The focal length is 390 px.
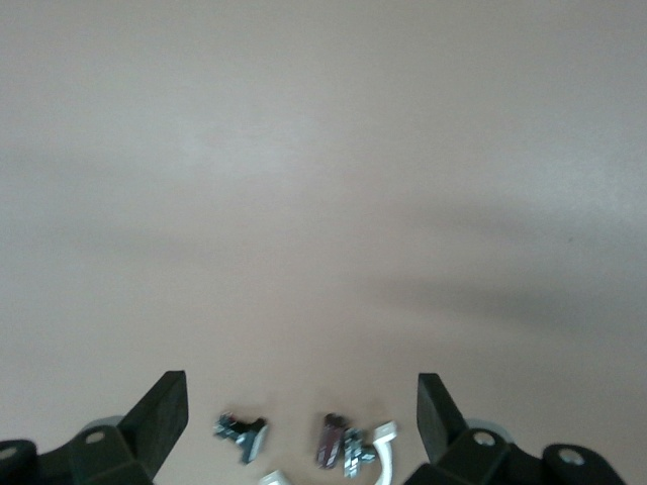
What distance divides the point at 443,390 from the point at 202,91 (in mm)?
434

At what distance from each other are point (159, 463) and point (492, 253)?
41.0cm

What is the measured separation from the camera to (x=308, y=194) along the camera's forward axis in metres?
0.461

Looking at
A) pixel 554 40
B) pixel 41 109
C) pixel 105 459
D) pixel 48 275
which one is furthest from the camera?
pixel 48 275

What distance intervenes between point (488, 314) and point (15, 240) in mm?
611

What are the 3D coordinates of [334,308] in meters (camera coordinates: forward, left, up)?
(0.482, -0.009, -0.076)

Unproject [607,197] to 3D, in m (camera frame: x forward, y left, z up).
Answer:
(0.425, -0.307, 0.054)

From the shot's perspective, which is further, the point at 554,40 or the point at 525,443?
the point at 525,443

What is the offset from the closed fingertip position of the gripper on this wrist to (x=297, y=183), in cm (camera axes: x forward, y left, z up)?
(29.6, 2.4, 13.7)

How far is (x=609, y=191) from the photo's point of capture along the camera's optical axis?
424mm

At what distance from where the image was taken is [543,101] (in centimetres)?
41.6

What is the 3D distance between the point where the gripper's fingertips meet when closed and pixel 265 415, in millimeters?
396

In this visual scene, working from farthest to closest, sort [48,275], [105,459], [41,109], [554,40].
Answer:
1. [48,275]
2. [41,109]
3. [554,40]
4. [105,459]

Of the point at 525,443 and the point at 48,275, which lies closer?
the point at 525,443

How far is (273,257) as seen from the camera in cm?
47.9

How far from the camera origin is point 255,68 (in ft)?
1.452

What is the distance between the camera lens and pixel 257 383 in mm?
511

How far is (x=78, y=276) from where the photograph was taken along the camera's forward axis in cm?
51.2

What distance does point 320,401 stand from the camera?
1.658ft

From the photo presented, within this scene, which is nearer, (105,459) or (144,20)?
(105,459)

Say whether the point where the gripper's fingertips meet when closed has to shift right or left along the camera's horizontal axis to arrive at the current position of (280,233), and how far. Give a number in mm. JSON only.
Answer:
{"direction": "left", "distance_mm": 45}

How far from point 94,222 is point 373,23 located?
41.3cm

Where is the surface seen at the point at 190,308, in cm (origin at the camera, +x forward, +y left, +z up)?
(50.3, 17.5, -8.0)

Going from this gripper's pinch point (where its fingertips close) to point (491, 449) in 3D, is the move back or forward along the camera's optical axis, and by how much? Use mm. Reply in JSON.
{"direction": "back", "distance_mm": 64}

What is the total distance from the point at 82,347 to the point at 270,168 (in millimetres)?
359

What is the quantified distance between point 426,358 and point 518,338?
110 mm

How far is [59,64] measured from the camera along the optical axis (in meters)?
0.466
